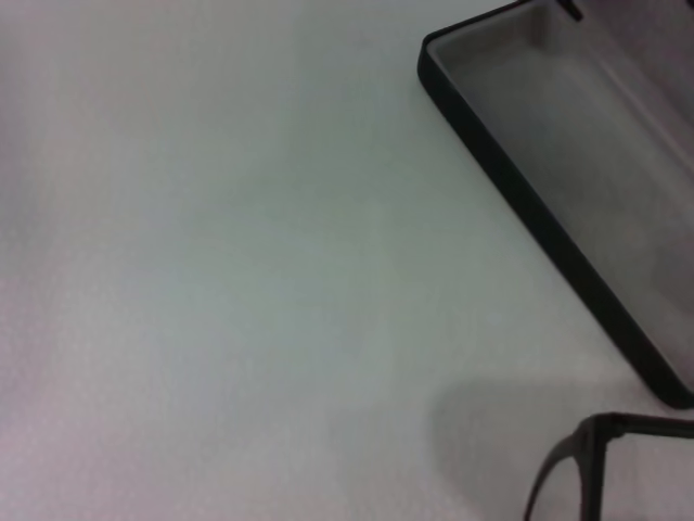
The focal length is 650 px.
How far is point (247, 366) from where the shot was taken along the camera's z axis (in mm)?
202

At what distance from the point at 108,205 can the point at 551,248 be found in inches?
5.90

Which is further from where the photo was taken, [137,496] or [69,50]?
[69,50]

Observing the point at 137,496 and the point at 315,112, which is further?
the point at 315,112

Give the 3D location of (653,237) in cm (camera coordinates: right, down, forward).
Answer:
(10.5, -0.9, 23.2)

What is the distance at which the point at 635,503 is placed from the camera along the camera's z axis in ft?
0.661

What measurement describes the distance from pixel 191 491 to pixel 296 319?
5.8 centimetres

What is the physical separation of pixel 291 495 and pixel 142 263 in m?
0.086

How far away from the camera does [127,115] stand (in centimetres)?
23.2

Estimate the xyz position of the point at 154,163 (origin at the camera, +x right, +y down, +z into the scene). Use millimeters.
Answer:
(-68, -34, 226)

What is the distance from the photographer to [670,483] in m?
0.205

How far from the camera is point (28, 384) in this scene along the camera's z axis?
19.1 centimetres

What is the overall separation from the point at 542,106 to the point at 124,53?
0.512 ft

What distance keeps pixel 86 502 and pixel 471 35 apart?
20.6cm

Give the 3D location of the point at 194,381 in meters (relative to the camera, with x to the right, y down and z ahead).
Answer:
(-0.048, 0.036, 0.198)

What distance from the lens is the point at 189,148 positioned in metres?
0.230

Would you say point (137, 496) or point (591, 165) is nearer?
point (137, 496)

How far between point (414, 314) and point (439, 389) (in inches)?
1.00

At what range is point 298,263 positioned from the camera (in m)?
0.218

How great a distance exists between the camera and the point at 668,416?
0.212 m

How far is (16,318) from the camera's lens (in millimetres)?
199
